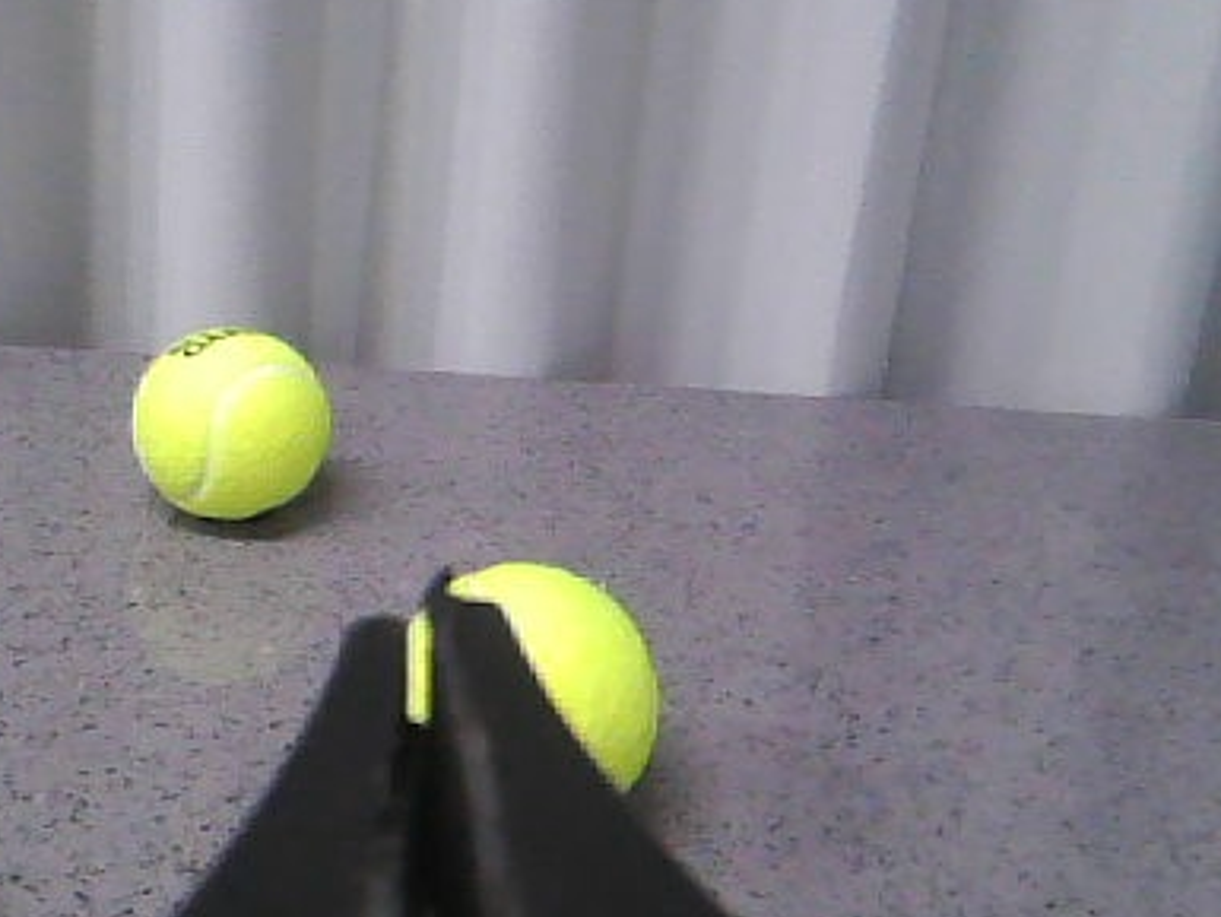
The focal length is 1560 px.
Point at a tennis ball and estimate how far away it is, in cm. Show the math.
Pixel: (229, 404)
Endpoints: (134, 423), (331, 423)
Apparent size = 331 - 134 = 197 px
Actual size ≈ 6.7 cm
Depth = focal length × actual size / apparent size = 1560 × 6.7 / 197 = 53.1 cm
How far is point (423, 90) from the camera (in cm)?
67.7
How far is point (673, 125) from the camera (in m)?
0.69
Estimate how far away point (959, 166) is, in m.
0.69
